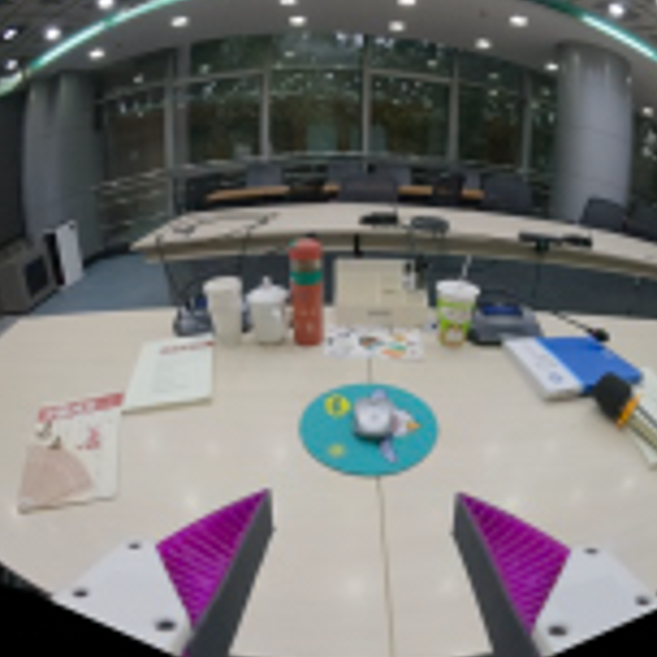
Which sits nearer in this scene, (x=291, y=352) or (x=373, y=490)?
(x=373, y=490)

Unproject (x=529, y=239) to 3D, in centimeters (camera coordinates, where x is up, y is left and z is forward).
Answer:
(49.6, -105.9, 178.4)

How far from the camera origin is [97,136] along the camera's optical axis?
4.18 meters

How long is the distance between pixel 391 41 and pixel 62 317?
544.4cm

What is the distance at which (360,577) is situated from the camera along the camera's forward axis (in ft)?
1.16

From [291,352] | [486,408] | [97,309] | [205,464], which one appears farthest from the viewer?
[97,309]

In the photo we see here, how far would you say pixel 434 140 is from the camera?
494.5 centimetres

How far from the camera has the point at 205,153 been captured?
15.701 feet

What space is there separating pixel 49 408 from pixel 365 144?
5225mm

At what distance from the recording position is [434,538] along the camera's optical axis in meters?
0.39

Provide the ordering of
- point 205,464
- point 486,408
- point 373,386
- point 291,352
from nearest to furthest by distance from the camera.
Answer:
point 205,464
point 486,408
point 373,386
point 291,352

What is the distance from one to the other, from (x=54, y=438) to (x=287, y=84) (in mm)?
5342

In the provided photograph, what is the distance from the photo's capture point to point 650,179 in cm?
420.4

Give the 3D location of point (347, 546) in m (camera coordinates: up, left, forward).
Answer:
(-0.255, -0.018, 0.393)

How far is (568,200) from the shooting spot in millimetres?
3505

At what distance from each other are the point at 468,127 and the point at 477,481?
573.0 centimetres

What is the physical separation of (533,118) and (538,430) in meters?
5.95

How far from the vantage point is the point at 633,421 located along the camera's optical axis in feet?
1.64

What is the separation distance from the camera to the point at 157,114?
4254 mm

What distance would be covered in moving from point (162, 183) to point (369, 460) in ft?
17.55

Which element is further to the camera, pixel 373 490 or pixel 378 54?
pixel 378 54

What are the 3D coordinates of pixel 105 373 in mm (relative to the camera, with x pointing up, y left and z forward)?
(-90, 503, 738)
